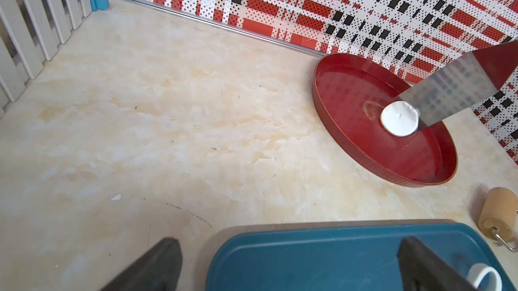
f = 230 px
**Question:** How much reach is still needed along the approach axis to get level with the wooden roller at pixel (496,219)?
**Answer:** 0.178 m.

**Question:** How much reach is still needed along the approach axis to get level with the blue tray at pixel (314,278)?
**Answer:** 0.068 m.

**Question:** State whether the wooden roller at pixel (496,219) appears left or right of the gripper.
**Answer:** Right.

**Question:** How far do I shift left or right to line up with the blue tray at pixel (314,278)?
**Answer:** Right by 0.026 m.

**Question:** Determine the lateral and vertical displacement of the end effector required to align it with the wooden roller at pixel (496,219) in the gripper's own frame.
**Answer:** Right by 0.309 m, then down by 0.186 m.

